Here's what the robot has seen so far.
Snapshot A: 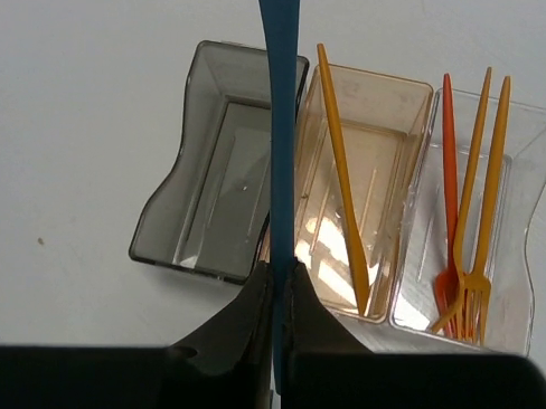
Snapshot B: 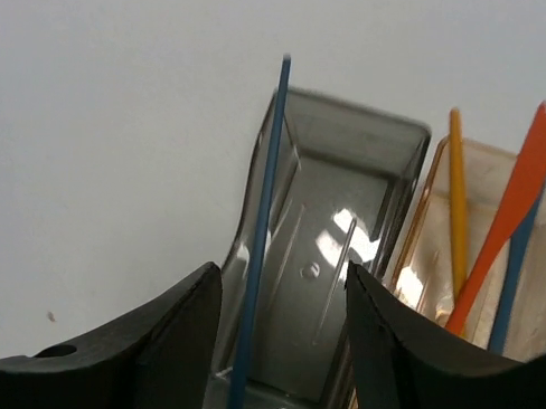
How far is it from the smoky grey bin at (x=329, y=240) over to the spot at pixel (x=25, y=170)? about 8.3 inches
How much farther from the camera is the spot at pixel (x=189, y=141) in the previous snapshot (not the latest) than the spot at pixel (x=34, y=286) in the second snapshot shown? 1.7 inches
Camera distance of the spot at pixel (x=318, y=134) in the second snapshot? about 9.6 inches
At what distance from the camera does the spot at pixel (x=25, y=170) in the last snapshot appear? about 12.0 inches
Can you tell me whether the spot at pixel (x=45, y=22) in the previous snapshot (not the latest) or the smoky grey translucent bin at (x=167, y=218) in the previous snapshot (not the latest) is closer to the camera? the smoky grey translucent bin at (x=167, y=218) in the previous snapshot (not the latest)
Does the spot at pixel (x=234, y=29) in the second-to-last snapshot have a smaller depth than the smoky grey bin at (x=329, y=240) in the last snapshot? no
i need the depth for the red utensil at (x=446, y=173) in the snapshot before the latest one about 11.3 inches
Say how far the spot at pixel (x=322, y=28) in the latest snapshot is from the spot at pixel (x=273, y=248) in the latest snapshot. about 6.1 inches
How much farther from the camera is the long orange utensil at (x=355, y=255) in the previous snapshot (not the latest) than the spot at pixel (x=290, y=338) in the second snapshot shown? 2.0 inches
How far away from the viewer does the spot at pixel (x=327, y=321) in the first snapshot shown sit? about 3.6 inches
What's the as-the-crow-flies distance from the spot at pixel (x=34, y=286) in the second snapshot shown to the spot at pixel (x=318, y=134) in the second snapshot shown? about 8.0 inches
